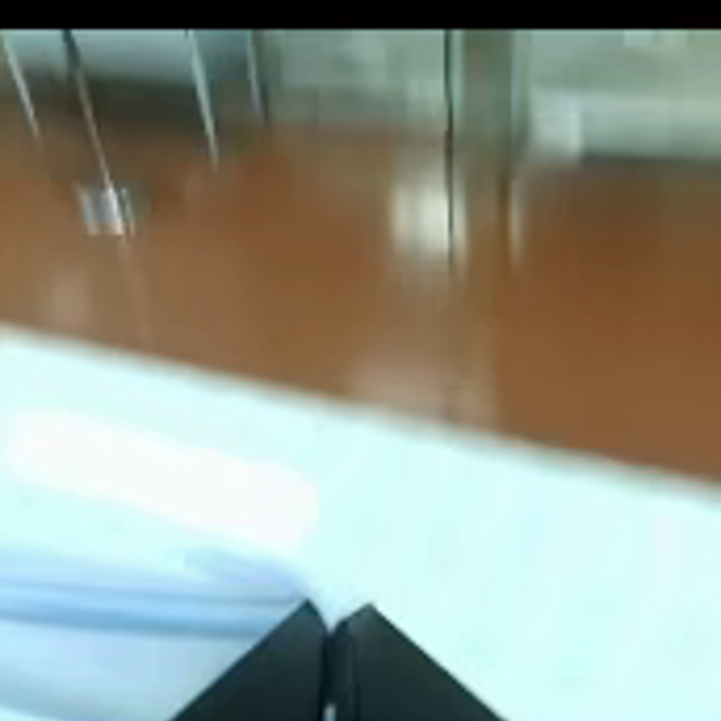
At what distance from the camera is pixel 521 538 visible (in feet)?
1.84

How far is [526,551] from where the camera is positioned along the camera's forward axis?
55.1 cm

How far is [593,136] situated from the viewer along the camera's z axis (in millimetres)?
1031

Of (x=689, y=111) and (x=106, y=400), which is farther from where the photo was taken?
(x=689, y=111)

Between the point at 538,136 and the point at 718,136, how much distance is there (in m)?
0.18

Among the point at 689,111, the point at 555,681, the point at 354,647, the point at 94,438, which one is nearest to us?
the point at 354,647

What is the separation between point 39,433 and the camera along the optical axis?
0.68 m

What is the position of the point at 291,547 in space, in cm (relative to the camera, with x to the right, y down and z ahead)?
(-4.1, 11.2, 56.7)

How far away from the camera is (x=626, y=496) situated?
0.58 meters

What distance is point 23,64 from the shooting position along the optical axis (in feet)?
3.96

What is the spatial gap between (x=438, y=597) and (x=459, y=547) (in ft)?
0.13

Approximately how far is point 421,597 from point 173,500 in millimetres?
178

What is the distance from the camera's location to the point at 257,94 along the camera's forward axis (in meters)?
1.16

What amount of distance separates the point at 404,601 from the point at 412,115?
71.9cm

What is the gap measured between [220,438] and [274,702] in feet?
1.72

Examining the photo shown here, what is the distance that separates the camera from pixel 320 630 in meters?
0.17

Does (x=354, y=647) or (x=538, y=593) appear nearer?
(x=354, y=647)

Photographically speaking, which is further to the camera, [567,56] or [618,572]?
[567,56]

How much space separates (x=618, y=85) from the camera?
994mm

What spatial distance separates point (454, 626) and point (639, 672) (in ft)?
0.31

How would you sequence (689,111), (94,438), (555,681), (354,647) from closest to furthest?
1. (354,647)
2. (555,681)
3. (94,438)
4. (689,111)

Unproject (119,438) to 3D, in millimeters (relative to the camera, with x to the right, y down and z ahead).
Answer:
(-168, 54, 663)

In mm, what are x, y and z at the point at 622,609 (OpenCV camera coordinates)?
(141, 134, 513)
